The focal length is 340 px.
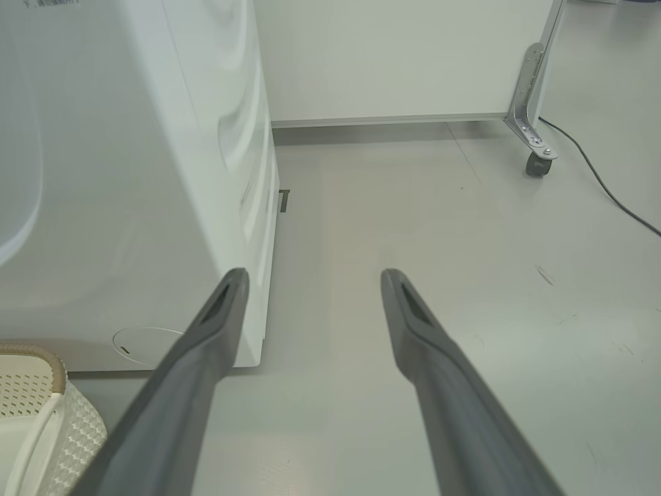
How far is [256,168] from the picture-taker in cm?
43.8

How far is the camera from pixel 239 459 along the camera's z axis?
13.36 inches

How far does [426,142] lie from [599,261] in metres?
0.458

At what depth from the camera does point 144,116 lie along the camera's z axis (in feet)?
0.641

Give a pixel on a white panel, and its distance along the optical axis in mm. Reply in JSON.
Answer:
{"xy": [396, 54], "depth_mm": 716}

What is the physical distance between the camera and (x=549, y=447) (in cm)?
35.6

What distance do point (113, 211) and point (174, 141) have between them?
0.255 ft

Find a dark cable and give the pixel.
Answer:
(656, 231)

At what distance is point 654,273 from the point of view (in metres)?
0.543

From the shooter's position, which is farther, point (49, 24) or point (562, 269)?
point (562, 269)

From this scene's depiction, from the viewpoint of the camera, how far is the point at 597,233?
614 mm

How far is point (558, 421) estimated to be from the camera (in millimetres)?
376

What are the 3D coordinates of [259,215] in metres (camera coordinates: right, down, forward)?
(-0.092, -0.041, 0.423)

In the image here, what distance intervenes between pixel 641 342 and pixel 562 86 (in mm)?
972

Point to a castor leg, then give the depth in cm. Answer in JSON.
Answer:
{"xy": [531, 137], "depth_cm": 76.7}

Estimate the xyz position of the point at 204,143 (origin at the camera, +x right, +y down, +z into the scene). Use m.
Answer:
(-0.096, -0.079, 0.252)

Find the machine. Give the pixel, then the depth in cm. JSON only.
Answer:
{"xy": [135, 173], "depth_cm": 21.8}

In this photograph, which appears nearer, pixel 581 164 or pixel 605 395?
pixel 605 395

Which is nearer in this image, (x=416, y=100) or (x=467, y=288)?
(x=467, y=288)

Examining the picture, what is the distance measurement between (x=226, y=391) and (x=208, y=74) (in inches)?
13.56

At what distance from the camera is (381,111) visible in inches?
31.13
